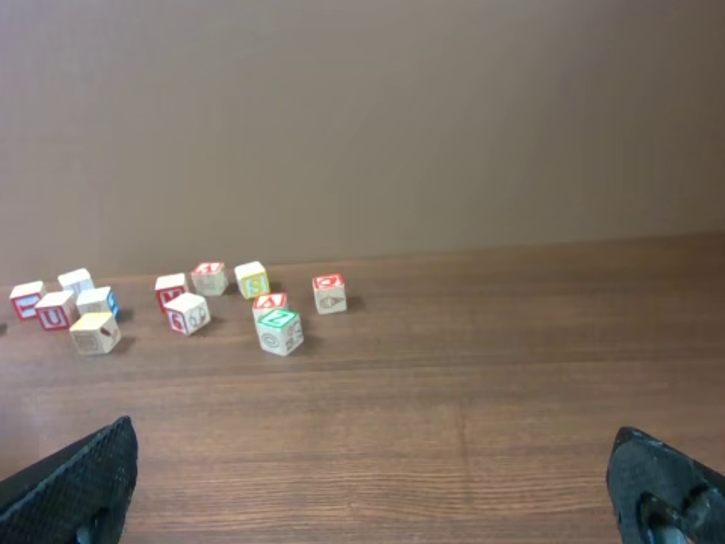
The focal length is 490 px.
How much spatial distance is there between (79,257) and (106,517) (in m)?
0.66

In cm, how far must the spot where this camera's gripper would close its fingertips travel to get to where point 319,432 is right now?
27.6

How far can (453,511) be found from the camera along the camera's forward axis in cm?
28.8

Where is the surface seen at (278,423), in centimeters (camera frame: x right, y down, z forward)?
(-6.2, 11.4, 36.9)

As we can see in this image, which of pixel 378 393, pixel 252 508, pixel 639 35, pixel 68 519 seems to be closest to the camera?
pixel 68 519

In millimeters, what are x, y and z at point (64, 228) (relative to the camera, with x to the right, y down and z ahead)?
(-382, -55, 632)

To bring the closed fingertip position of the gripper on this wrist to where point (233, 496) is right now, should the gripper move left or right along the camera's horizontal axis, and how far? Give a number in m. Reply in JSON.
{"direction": "left", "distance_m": 0.084}

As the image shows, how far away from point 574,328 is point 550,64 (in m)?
0.29

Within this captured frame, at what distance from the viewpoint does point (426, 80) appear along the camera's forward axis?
541 millimetres

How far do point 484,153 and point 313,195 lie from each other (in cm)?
21.1

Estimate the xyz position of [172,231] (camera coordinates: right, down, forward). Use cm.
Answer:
(-24.2, -5.1, 63.2)

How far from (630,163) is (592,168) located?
0.148 ft

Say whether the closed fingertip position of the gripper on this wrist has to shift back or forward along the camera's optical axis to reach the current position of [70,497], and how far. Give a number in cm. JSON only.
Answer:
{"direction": "back", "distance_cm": 1.9}

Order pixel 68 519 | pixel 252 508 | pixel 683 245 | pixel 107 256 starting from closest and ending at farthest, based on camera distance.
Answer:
pixel 68 519
pixel 252 508
pixel 683 245
pixel 107 256

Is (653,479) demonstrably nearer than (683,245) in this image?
Yes

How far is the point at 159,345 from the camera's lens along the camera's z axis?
1.585ft

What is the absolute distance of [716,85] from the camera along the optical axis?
0.53m

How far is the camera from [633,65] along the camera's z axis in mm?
528

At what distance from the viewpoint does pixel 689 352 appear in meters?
0.40

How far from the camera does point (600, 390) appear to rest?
37.1 centimetres

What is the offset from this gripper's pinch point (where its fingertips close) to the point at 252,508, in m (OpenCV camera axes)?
(-0.069, 0.111, 0.208)

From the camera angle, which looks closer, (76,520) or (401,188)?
(76,520)

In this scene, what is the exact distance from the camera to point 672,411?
0.34 metres

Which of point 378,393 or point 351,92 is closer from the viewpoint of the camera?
point 378,393

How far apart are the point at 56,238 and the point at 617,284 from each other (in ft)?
2.23

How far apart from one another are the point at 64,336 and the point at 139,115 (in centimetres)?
25.7

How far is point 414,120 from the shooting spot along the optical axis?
0.56 meters
